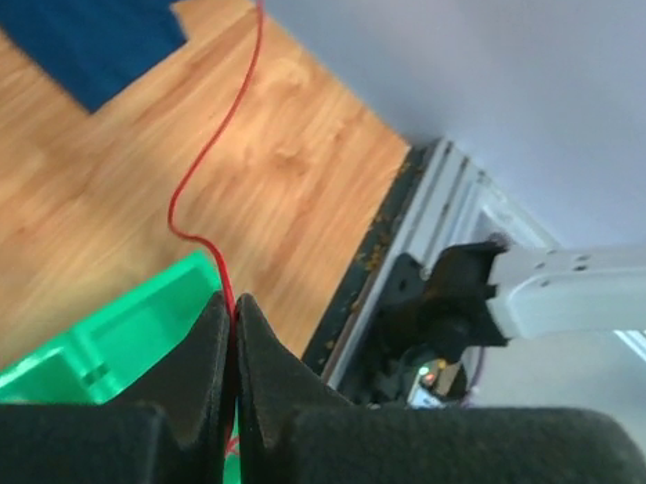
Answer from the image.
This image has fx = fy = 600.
Tell me the distance from the camera to the surface at 393,235.
Roughly 70.3 centimeters from the viewpoint.
What is the depth value of the surface at 313,122?
Looks like 69.0 centimeters.
Along the camera's viewing axis, how much farther is the surface at 601,25 than the surface at 80,49?
Around 12.7 centimeters, I think.
How far does the surface at 422,299 lie from the point of view of this shot?
I'd say 54.4 centimeters.
